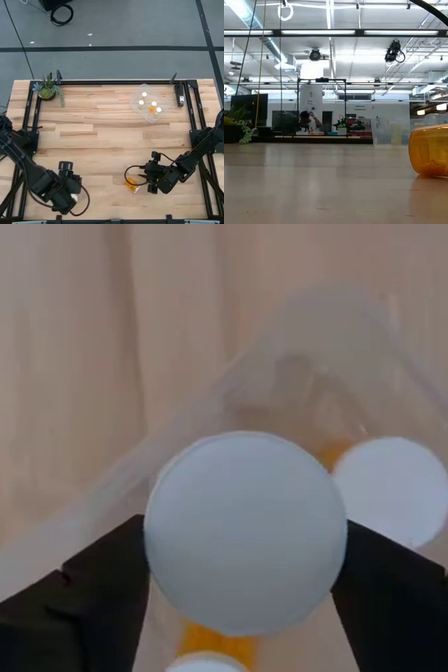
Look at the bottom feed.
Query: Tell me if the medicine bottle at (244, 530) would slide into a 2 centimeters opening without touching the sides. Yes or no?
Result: No.
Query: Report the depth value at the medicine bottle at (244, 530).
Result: About 0.093 meters.
